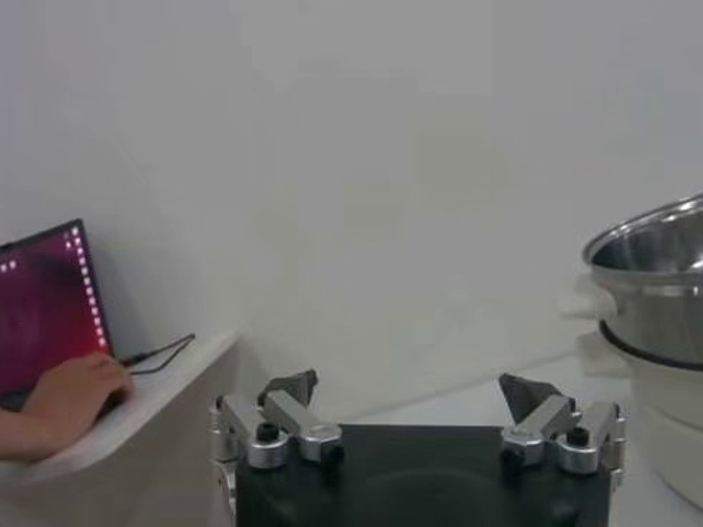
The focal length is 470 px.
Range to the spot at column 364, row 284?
About 75.0 cm from the camera.

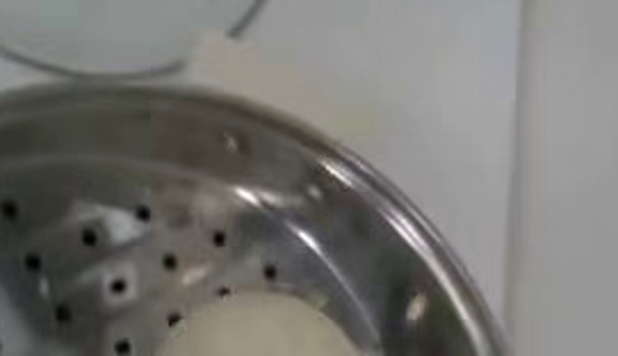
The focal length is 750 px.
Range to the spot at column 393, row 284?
About 30.6 cm from the camera.

